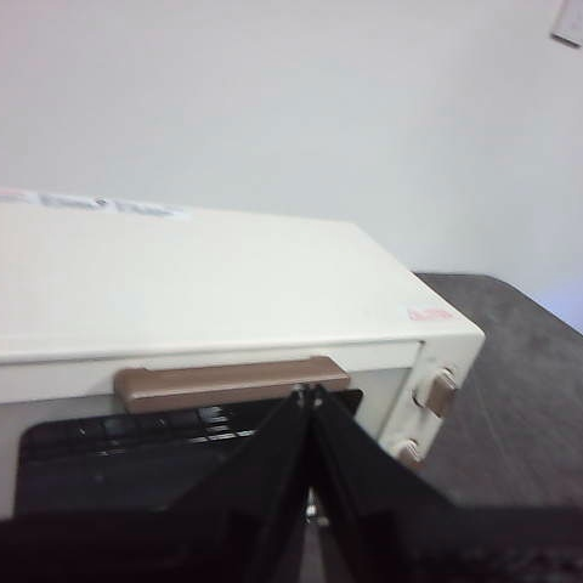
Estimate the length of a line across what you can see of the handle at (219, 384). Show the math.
Real span ≈ 13.3 cm
Opposite edges: (115, 392), (349, 376)
Span in pixels = √((349 - 115)² + (392 - 376)²) = 235 px
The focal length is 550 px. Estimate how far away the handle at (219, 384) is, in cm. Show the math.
Distance from the camera = focal length × real span / span in pixels = 550 × 13.3 / 235 = 31.1 cm
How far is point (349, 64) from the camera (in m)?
0.772
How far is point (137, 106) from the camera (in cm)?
67.9
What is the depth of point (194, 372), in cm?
29.4
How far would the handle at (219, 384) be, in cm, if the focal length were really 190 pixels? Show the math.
Distance from the camera = focal length × real span / span in pixels = 190 × 13.3 / 235 = 10.8 cm
